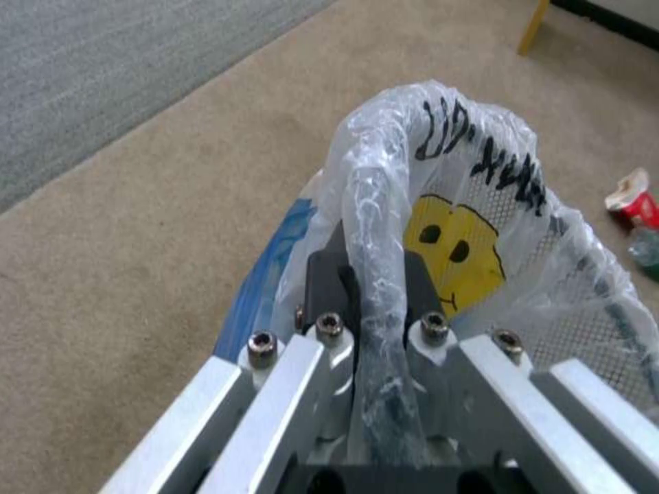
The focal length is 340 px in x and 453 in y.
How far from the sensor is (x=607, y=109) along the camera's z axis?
95.6 cm

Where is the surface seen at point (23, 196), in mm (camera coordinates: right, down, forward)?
(-432, -53, 459)

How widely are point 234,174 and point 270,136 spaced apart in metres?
0.105

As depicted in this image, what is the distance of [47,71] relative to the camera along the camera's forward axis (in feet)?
2.006

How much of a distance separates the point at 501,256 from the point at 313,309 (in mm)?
167

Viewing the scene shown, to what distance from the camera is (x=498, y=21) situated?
118.6cm

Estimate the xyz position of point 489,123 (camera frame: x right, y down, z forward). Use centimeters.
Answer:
(8.7, -5.1, 17.9)

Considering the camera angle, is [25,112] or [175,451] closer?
[175,451]

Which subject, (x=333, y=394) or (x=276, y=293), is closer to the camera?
(x=333, y=394)

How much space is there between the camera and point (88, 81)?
61.7cm

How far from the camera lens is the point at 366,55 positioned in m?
0.864

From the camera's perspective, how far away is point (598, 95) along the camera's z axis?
99.7cm

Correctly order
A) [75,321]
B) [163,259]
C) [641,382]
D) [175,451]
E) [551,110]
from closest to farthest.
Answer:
[175,451] → [641,382] → [75,321] → [163,259] → [551,110]

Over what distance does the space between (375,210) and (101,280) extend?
430 millimetres

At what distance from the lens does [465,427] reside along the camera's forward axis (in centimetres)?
8.1

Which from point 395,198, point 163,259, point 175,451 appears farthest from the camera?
point 163,259

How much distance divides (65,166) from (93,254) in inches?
6.22

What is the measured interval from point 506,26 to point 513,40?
9.6 centimetres

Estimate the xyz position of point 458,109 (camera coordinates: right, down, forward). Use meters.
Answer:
(0.063, -0.051, 0.163)

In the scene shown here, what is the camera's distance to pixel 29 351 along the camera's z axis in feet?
1.163

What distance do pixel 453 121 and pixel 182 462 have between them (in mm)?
156

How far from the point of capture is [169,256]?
0.446m
